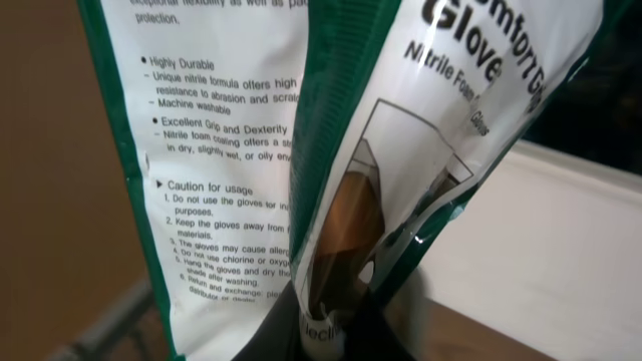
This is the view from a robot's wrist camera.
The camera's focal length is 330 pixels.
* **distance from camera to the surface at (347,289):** 2.8 in.
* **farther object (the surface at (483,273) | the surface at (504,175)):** The surface at (483,273).
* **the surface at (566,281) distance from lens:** 21.8 in.
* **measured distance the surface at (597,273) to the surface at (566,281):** 1.8 in.
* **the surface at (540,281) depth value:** 22.7 in.
